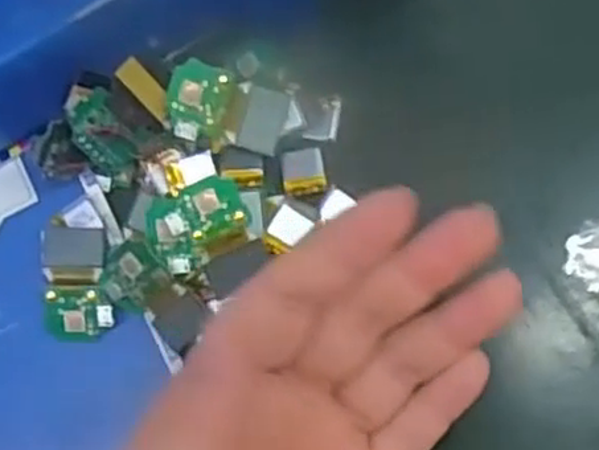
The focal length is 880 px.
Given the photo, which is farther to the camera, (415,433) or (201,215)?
(201,215)

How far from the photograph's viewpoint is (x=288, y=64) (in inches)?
12.29

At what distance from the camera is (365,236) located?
8.58 inches

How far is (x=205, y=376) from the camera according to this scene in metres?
0.202

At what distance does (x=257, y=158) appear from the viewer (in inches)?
11.92

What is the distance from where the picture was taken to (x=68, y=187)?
1.018ft

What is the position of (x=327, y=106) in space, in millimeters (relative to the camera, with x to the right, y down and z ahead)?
(10, -40, 306)

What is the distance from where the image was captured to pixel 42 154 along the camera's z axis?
29.3 cm

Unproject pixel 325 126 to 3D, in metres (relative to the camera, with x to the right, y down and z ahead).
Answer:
(0.009, -0.033, 0.305)

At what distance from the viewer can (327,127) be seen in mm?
305

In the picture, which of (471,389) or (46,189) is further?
(46,189)

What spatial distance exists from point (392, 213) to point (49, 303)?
0.139m

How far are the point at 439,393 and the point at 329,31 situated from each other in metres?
0.137

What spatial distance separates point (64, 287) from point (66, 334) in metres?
0.016

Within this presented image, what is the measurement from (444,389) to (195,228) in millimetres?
98

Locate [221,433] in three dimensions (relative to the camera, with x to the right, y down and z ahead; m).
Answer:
(-0.018, 0.048, 0.198)

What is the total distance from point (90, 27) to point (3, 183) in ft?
0.204

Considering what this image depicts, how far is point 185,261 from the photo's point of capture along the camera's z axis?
29.0cm

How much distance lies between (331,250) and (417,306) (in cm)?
3.3

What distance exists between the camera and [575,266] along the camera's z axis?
288 millimetres
